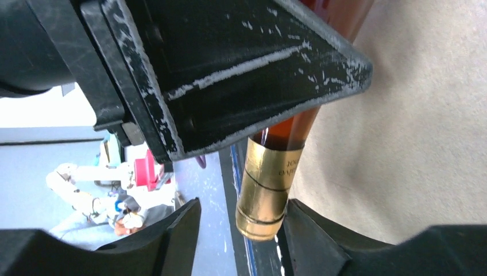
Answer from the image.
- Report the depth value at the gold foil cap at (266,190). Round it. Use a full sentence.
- The distance from the camera to the gold foil cap at (266,190) is 13 cm.
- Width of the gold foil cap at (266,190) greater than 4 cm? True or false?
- False
